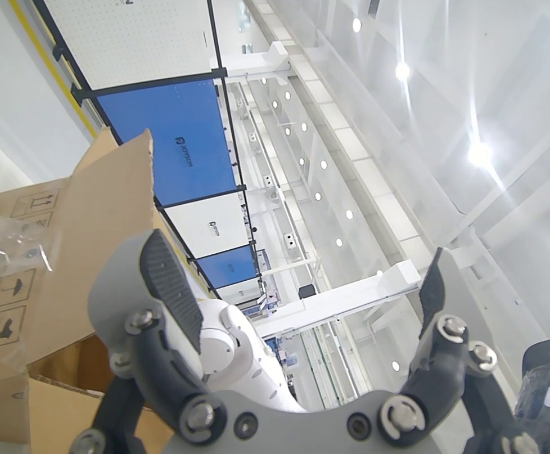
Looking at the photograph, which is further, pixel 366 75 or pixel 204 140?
pixel 366 75

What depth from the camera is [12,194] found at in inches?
13.10

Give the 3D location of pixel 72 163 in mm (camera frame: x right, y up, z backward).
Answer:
(-1369, 426, -1925)

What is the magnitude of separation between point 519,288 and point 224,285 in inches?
200.49

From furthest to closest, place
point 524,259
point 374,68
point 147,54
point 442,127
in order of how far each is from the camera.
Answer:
point 374,68, point 442,127, point 524,259, point 147,54

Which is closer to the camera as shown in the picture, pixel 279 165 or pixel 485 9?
pixel 485 9

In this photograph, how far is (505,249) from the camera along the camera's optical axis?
3.627 meters

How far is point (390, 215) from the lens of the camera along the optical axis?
17.660 feet

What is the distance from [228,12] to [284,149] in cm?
401.8

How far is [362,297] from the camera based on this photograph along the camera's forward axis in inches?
221.19

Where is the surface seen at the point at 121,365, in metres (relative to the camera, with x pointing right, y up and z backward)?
(-0.045, -0.041, -0.080)

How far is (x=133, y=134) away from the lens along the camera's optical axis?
100.42 inches

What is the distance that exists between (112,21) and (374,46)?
500.7 centimetres

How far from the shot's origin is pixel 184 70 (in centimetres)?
221.1

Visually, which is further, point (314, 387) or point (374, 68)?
point (314, 387)

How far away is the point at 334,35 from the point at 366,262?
540.1cm

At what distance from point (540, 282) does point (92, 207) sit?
4.961 meters

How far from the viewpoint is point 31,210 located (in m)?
0.314

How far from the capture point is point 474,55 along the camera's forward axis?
3.467 m

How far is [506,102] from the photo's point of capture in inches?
127.69

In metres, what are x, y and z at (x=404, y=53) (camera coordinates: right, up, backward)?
(2.285, 3.110, -4.580)

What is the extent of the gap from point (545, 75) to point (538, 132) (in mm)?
680

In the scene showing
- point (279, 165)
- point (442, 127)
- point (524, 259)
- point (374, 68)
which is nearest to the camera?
point (524, 259)
